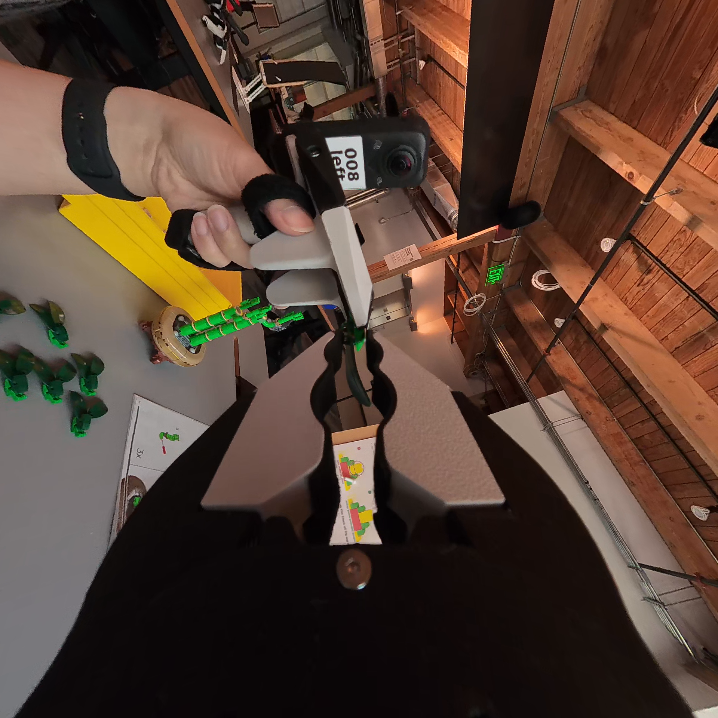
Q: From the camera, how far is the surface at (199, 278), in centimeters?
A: 53.3cm, roughly.
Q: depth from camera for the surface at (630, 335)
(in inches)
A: Approximately 112.3in.
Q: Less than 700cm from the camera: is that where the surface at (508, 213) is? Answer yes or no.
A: yes
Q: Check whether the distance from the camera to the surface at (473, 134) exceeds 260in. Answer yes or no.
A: no
